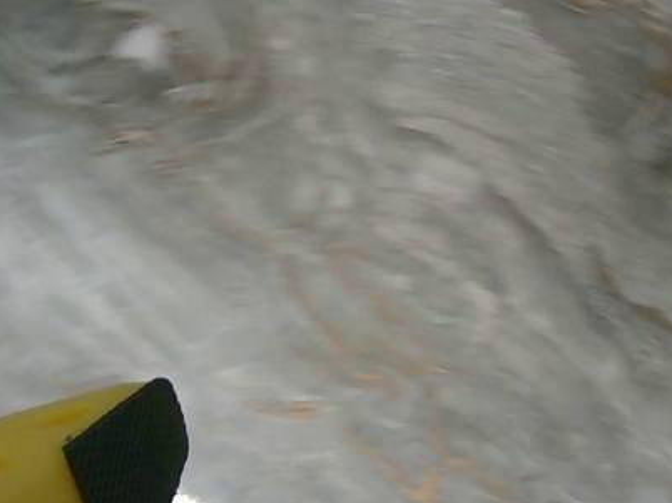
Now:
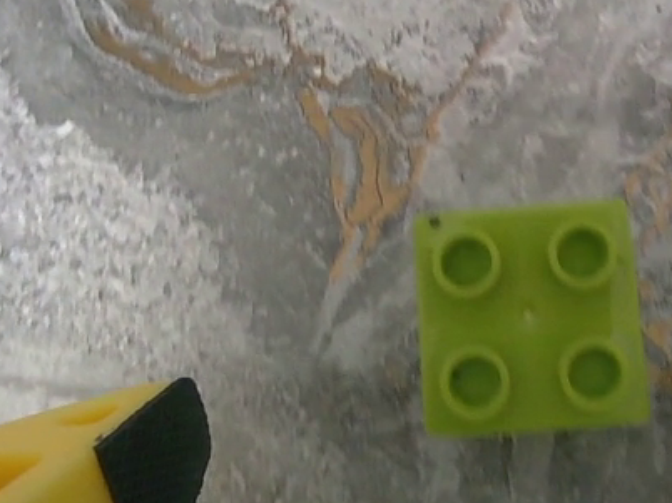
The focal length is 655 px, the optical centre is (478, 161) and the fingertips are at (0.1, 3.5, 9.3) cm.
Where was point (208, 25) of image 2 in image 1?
out of view
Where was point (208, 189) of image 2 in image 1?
[581, 56]
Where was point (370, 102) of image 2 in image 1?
out of view
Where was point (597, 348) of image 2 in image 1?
out of view
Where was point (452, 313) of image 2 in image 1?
out of view
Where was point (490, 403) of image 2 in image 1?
out of view
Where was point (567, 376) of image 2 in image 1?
out of view
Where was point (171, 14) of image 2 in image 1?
out of view
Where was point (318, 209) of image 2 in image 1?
[635, 78]
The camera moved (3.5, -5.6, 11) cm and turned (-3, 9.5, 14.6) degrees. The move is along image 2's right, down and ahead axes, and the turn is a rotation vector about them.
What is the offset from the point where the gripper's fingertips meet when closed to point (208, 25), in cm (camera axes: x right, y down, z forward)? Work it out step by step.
Same point in image 1: out of view, so can't triangulate
Depth by eye ~ 12.3 cm
Right of the camera = (x - centre x) * depth / focal length = (208 - 478) * 12.3 / 655 = -5.1 cm
Down from the camera = (y - centre y) * depth / focal length = (25 - 161) * 12.3 / 655 = -2.6 cm
From the fingertips = (right, down, depth) - fingertips = (-5.1, -2.6, 12.3) - (0.1, 3.5, 9.3) = (-5.2, -6.1, 3.0) cm
Between the fingers? no
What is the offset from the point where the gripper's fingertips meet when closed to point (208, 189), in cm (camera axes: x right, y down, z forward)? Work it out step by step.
Same point in image 1: (581, 56)
Lens distortion: small
Without the rotation = (581, 56) rotated by (3, -9.5, -14.6) degrees = (439, 13)
Shift in x = 439 - 208 = 231 px
Pixels from centre = 439 - 478 = -39 px
Depth = (focal length * move right - pixels from centre * move ahead) / shift = (655 * 3.5 - (-39) * 11) / 231 = (2292.5 - (-429)) / 231 = 2721.5 / 231 = 11.8 cm
Right of the camera = (x - centre x) * depth / focal length = (208 - 478) * 11.8 / 655 = -4.9 cm
Down from the camera = (y - centre y) * depth / focal length = (189 - 161) * 11.8 / 655 = 0.5 cm
From the fingertips = (right, down, depth) - fingertips = (-4.9, 0.5, 11.8) - (0.1, 3.5, 9.3) = (-5.0, -3.0, 2.5) cm
Between the fingers? no
